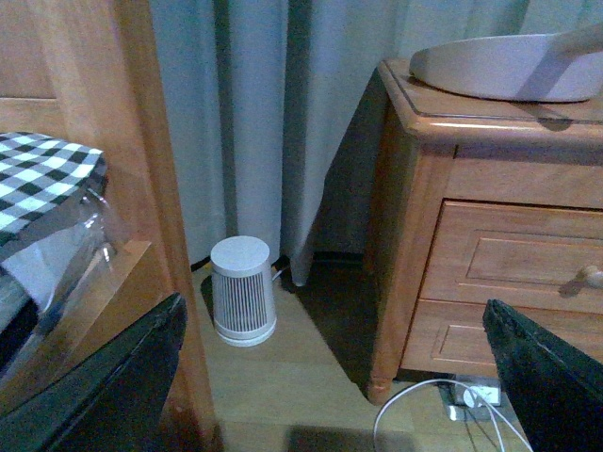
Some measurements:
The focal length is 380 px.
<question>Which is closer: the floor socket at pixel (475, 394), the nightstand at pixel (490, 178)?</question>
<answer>The nightstand, I think.</answer>
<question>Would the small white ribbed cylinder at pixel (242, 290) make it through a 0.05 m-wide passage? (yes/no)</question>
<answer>No</answer>
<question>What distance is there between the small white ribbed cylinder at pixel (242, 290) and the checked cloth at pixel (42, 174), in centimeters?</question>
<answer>Around 49.3 cm, point to point.</answer>
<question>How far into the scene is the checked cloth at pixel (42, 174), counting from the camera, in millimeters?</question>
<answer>It's 258 mm away.</answer>
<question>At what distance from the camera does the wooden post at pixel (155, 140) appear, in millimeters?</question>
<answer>The depth is 333 mm.</answer>
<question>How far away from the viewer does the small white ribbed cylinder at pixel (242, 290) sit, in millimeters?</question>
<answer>I'd estimate 722 mm.</answer>
